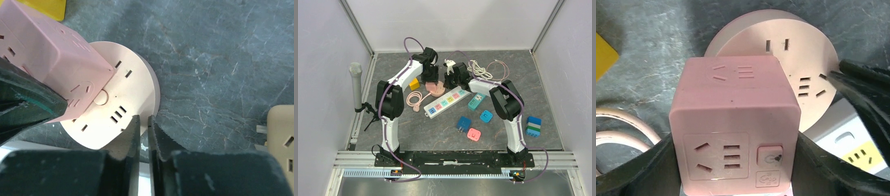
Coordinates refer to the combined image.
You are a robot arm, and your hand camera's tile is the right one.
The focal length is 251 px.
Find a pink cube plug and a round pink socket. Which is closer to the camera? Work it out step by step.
Pink cube plug: pixel (733, 131), depth ~ 11.5 cm
Round pink socket: pixel (806, 50), depth ~ 16.4 cm
Comparison: 11.5 < 16.4
Closer: pink cube plug
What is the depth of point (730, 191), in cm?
13.4
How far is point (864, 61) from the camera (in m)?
0.211
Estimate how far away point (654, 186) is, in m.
0.090
